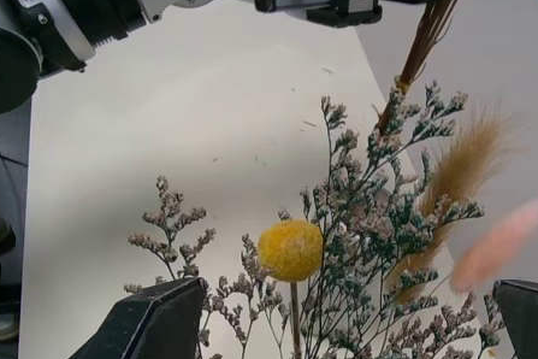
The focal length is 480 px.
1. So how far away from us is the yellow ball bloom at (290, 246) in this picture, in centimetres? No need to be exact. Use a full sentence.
Relative to the camera, the yellow ball bloom at (290, 246) sits at a depth of 16 cm.
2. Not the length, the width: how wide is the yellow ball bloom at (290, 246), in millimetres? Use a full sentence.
The yellow ball bloom at (290, 246) is roughly 21 mm across.
